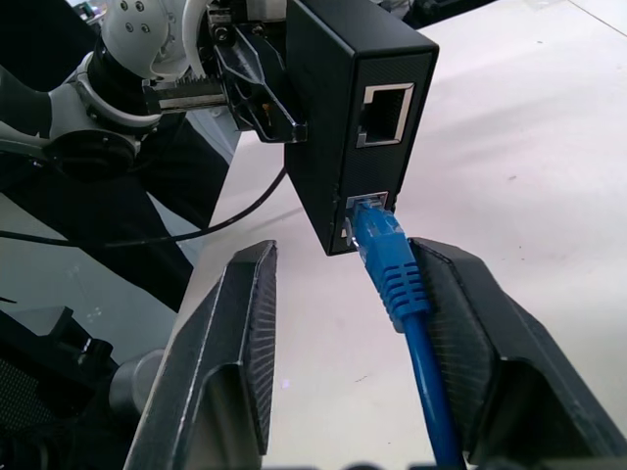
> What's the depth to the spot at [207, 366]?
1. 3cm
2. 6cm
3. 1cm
2
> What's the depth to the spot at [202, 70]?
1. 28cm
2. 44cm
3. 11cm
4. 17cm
4
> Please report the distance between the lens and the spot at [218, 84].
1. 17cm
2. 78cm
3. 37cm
1
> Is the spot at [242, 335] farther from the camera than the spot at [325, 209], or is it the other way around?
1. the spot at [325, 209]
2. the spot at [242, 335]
1
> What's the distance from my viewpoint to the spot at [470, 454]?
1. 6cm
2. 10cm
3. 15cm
1
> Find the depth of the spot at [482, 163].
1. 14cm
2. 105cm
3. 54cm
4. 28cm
4
